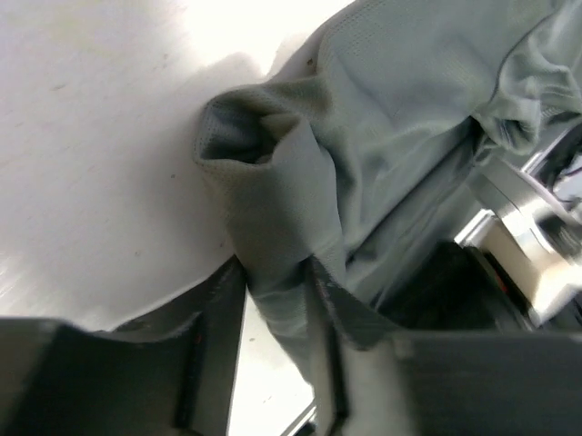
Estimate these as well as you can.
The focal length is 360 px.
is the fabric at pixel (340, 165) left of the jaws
no
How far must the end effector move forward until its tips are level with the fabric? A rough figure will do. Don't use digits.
thirty-two millimetres
